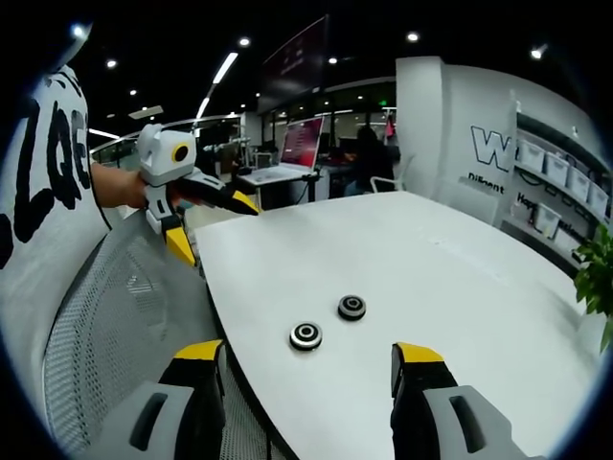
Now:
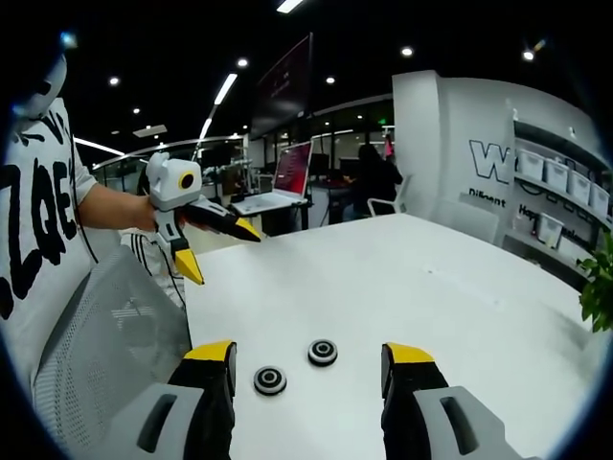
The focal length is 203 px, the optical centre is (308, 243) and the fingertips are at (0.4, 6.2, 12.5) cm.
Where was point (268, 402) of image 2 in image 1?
[303, 359]
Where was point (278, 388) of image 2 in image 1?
[314, 343]
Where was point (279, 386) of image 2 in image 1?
[316, 341]
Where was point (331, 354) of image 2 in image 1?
[360, 308]
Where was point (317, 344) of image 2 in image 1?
[347, 299]
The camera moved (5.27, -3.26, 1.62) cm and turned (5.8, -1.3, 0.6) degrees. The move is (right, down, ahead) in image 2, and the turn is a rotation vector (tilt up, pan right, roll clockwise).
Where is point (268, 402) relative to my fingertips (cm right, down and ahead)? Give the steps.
Same point in image 1: (303, 359)
Lens distortion: too large to triangulate
Estimated depth ≈ 19.5 cm
Right of the camera ≈ -5.0 cm
Down from the camera ≈ 20.0 cm
From the fingertips = (right, down, depth) - fingertips = (-5.0, 20.0, 19.5) - (0.4, 6.2, 12.5) = (-5.4, 13.8, 7.0) cm
Between the fingers? no
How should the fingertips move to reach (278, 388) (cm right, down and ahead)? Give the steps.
Same point in image 1: (314, 343)
Lens distortion: too large to triangulate
Estimated depth ≈ 20.2 cm
Right of the camera ≈ -3.7 cm
Down from the camera ≈ 17.9 cm
From the fingertips = (right, down, depth) - fingertips = (-3.7, 17.9, 20.2) - (0.4, 6.2, 12.5) = (-4.1, 11.7, 7.7) cm
Between the fingers? no
